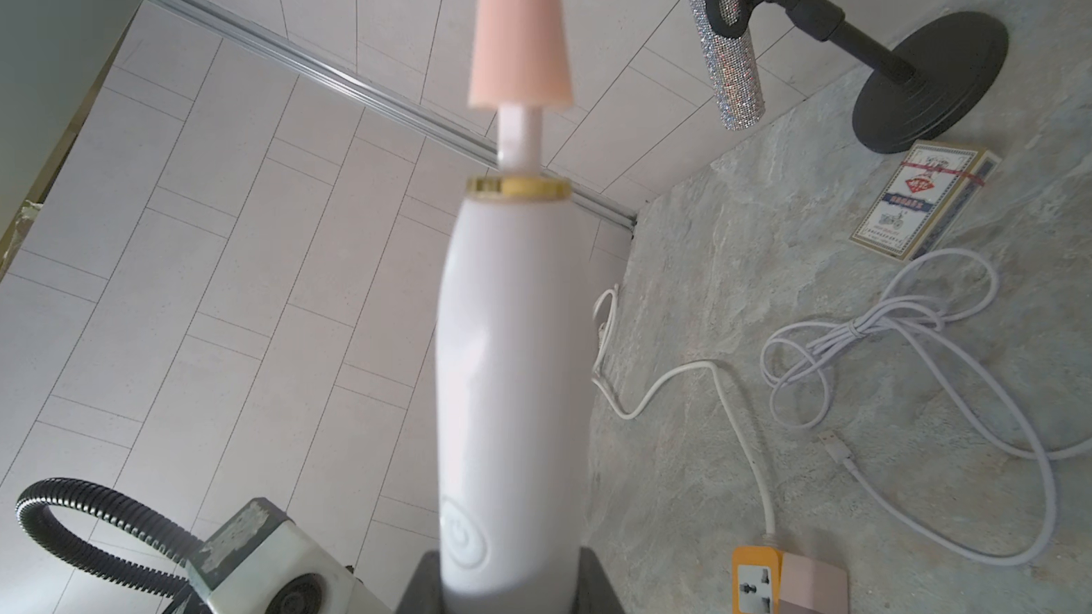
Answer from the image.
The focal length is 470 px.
The true width of the card pack at [914, 200] is 5.7 centimetres.
The straight-line distance between the pink adapter at [811, 595] and the card pack at [914, 200] is 30.0 centimetres.
From the viewpoint of this photo, the card pack at [914, 200] is 37.9 centimetres away.
